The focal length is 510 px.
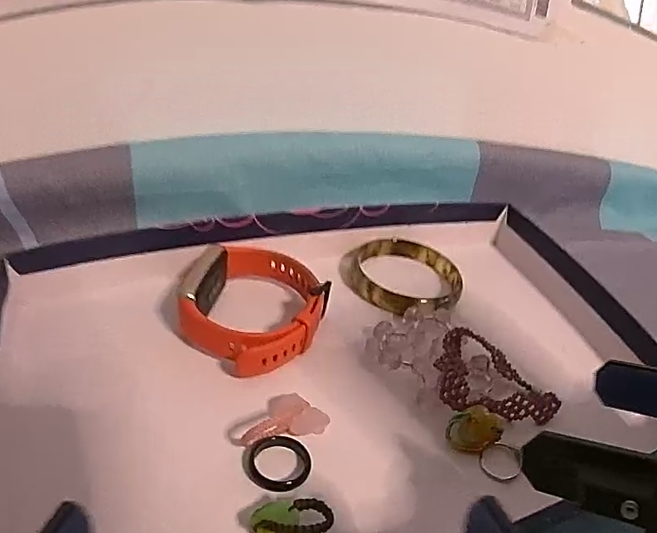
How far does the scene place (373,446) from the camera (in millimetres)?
182

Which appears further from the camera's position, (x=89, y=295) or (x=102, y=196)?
(x=102, y=196)

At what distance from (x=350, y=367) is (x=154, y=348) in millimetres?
85

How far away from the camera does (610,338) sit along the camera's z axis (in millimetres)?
247

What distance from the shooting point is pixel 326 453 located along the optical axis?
0.578 ft

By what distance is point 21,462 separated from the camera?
149 millimetres

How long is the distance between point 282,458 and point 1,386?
0.402 ft

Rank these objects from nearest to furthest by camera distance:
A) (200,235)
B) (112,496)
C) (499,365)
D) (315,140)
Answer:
(112,496), (499,365), (200,235), (315,140)

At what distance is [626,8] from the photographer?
36.7cm

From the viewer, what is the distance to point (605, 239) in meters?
0.372

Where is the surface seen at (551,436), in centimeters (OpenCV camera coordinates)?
(6.3, 4.4, 12.6)

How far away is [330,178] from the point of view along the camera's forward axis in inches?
13.57

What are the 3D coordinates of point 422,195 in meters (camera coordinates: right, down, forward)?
(0.071, -0.055, 0.379)

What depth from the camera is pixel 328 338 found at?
9.01 inches

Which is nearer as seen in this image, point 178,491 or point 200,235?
point 178,491

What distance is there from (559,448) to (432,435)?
7.3cm

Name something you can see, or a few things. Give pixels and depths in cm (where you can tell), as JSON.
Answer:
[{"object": "black ring", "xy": [280, 465]}, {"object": "orange watch band", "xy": [249, 320]}, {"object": "purple bead bracelet", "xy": [490, 382]}, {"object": "pink clip", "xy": [287, 420], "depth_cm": 17.8}, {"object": "tortoise bangle", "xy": [403, 275]}, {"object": "green-stone ring", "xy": [291, 523]}]

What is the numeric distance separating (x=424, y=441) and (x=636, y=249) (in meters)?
0.310
